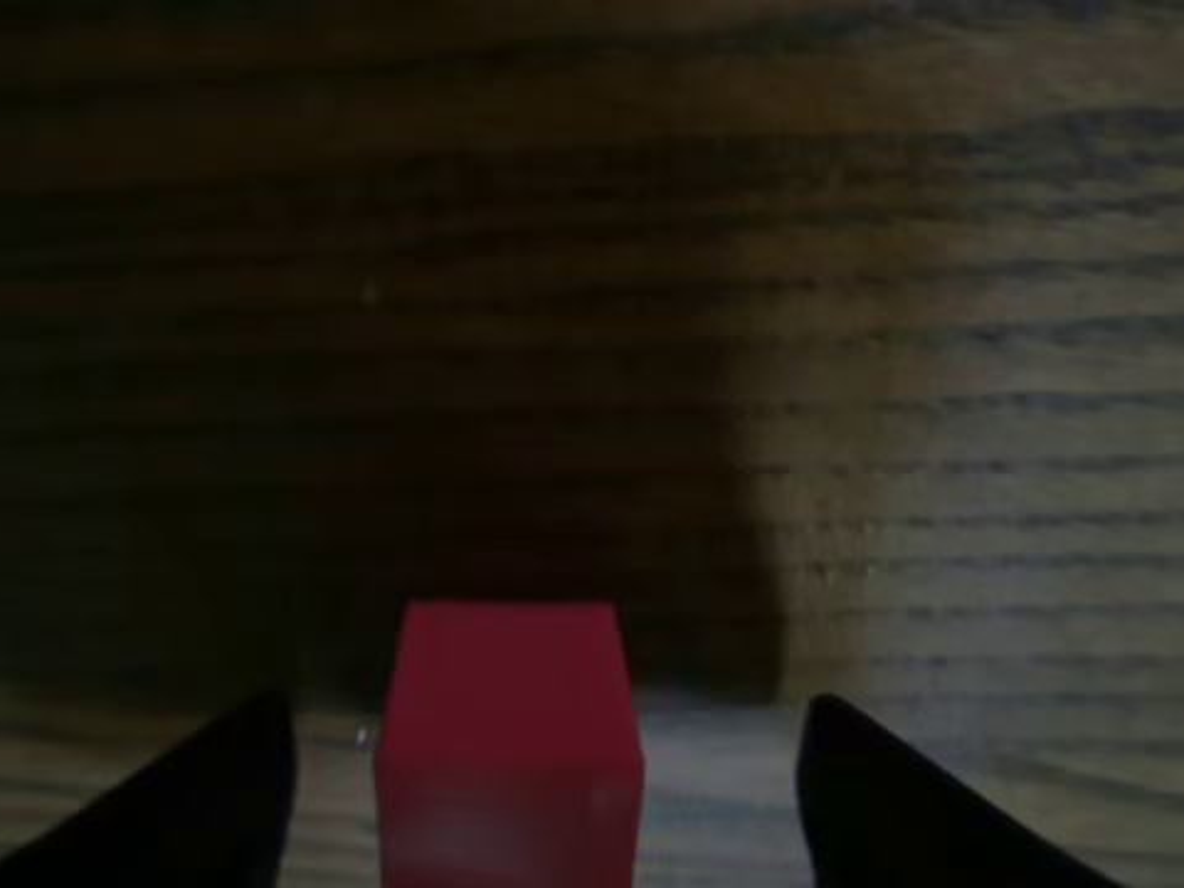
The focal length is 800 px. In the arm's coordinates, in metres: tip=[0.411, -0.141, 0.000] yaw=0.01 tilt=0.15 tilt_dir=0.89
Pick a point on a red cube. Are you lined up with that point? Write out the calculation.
Red cube: pixel (511, 716)
Going straight down, the gripper lands at: (534, 691)
Gap right in the image ≈ -0.003 m
Gap up in the image ≈ 0.015 m (as if seen from straight overhead; perspective puts the point's pixel below the landing spot)
Image right, in the arm's axes = (cos(yaw), sin(yaw)) = (cos(0.01), sin(0.01)) = (1.000, 0.010)
Image up, in the arm's axes = (-sin(yaw), cos(yaw)) = (-0.010, 1.000)
Move = gap right × image right + gap up × image up = -0.003 × (1.000, 0.010) + 0.015 × (-0.010, 1.000) = (-0.003, 0.015) m
New position = tip + move = (0.411, -0.141) + (-0.003, 0.015) = (0.408, -0.126) m
Length of the move = √((-0.003)² + 0.015²) = 0.015 m
Lined up (within 0.02 m)? 0.015 < 0.02, so yes
